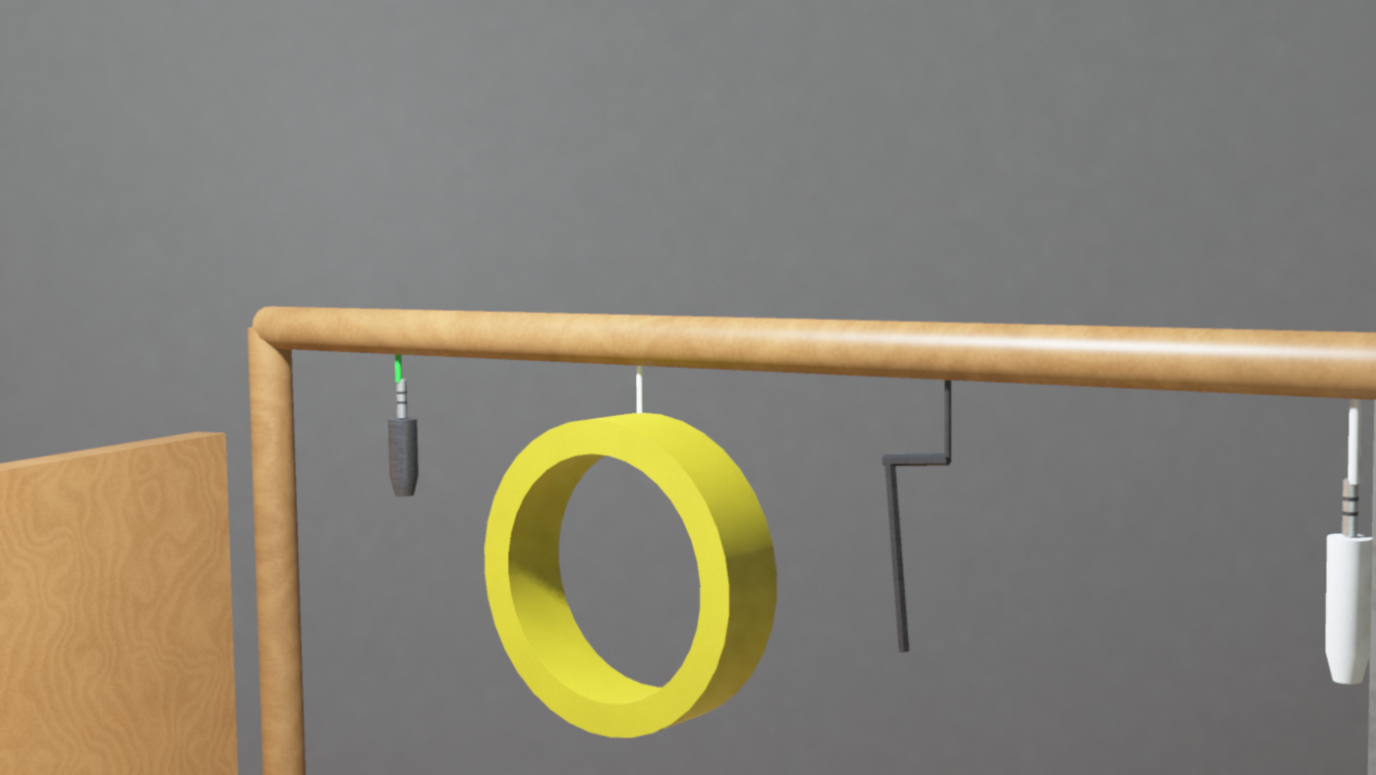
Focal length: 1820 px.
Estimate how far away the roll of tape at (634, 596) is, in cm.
53.8
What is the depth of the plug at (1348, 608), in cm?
43.0
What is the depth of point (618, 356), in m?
0.561
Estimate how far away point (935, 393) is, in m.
3.678
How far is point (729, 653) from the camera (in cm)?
52.7
